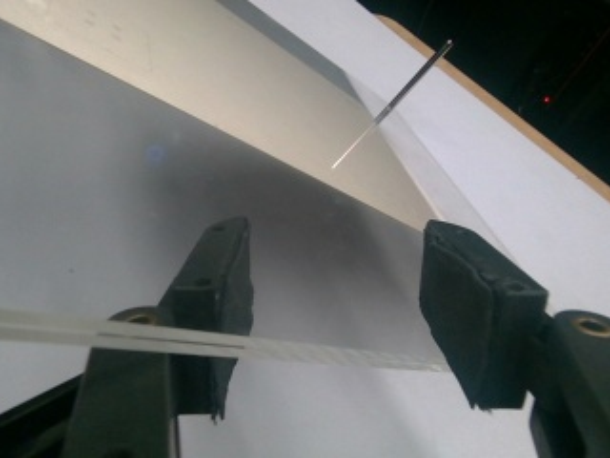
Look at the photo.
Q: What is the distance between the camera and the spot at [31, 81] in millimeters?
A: 222 mm.
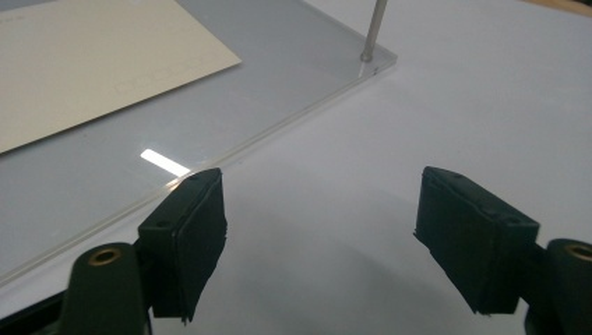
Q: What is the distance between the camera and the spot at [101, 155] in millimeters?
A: 139 mm.
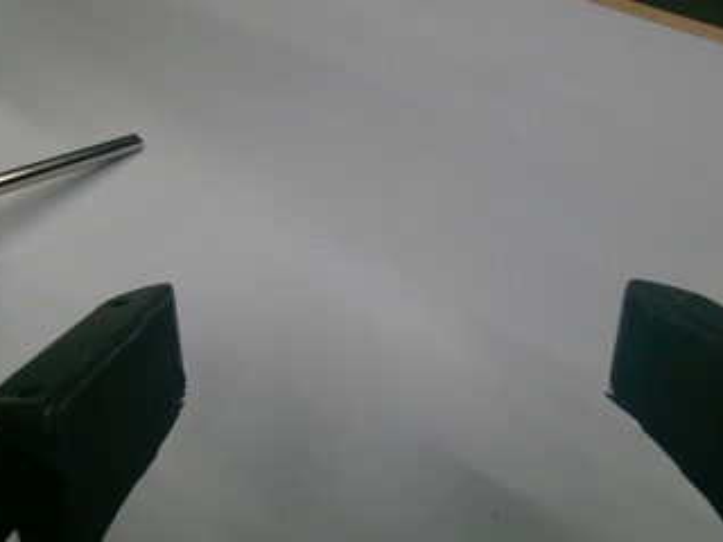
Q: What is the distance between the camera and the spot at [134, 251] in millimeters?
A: 150 mm.
